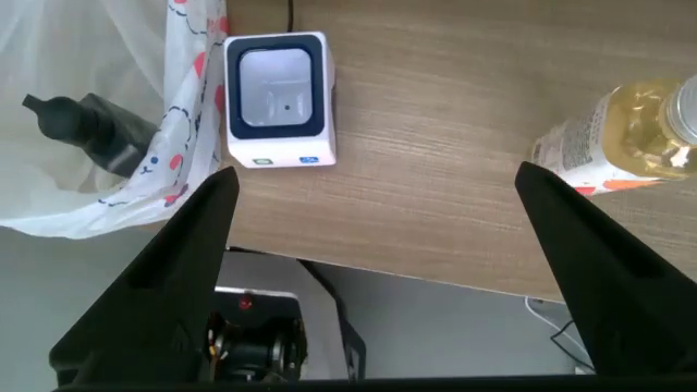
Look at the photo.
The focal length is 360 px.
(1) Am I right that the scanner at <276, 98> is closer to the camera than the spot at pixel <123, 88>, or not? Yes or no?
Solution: yes
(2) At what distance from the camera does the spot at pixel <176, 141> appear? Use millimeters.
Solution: Around 290 mm.
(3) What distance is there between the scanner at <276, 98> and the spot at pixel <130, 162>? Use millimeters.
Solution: Around 127 mm, point to point.
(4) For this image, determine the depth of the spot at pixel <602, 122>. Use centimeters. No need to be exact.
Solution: Close to 22 cm.
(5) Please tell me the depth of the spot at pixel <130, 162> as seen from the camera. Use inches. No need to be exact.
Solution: 11 in.
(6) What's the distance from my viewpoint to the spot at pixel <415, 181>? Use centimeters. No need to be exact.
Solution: I'd estimate 34 cm.
